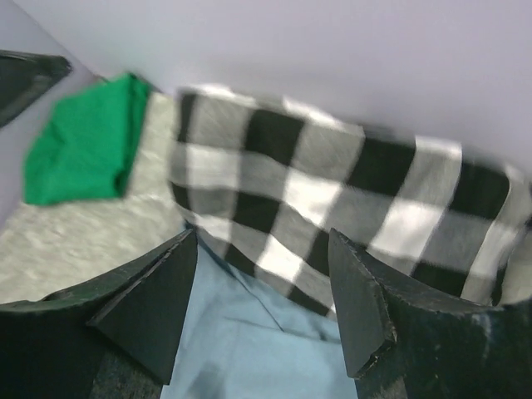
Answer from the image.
Can you see if the blue cloth at (252, 345) is left of the fingertips? Reply YES or NO. YES
how far do the fingers have to go forward to get to the blue cloth at (252, 345) About 1.5cm along the axis.
